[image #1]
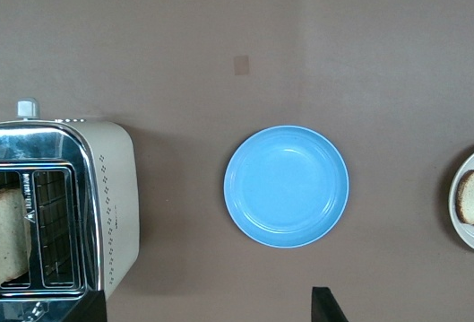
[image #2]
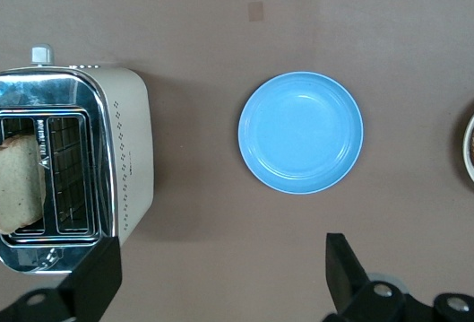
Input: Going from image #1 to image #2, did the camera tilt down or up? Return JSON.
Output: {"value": "down"}
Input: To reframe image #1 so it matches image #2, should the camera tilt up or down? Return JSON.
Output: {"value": "down"}
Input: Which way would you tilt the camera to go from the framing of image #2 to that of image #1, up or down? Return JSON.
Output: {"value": "up"}
